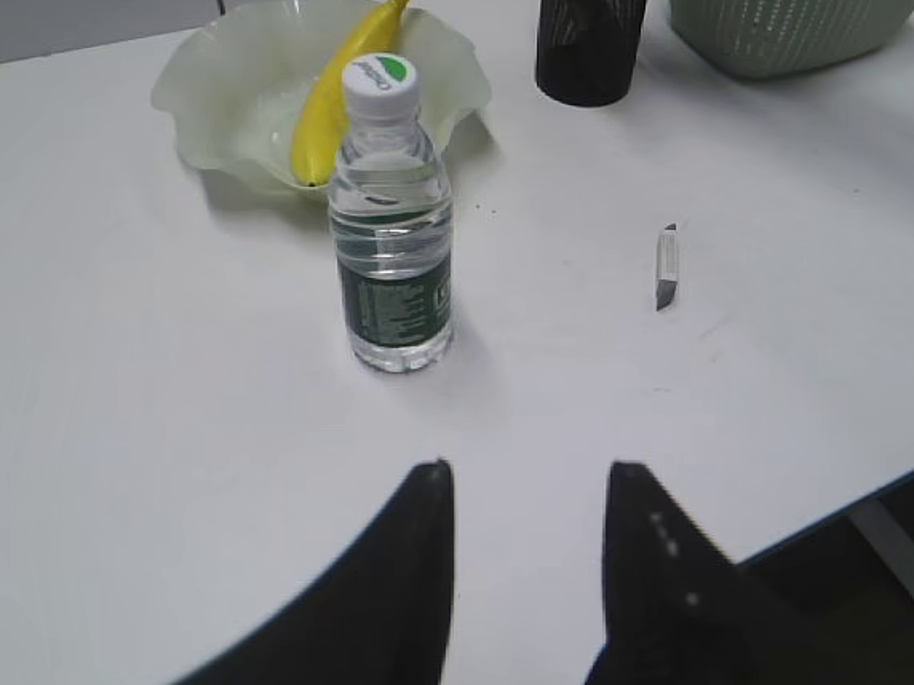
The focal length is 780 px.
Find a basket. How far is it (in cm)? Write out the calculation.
Pixel: (764, 16)
Edges: (671, 15), (908, 15)
Apparent span = 908 - 671 = 237 px
Actual span ~ 18.7 cm
Depth = focal length * actual span / apparent span = 780 * 18.7 / 237 = 61.5 cm
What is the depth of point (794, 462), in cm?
41.2
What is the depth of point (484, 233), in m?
0.51
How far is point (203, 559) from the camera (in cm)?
36.0
